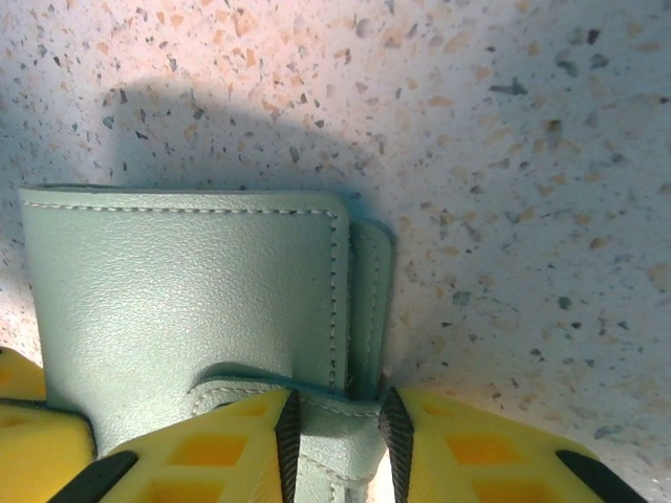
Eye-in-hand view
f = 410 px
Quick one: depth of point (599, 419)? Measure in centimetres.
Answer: about 7.7 cm
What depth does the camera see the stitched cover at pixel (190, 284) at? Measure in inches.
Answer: about 3.4 in
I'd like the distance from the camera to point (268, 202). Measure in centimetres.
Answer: about 7.8 cm
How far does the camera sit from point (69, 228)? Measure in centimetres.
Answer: about 8.5 cm
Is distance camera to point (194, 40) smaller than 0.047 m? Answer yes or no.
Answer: no
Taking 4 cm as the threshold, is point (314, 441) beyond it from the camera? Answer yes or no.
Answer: yes
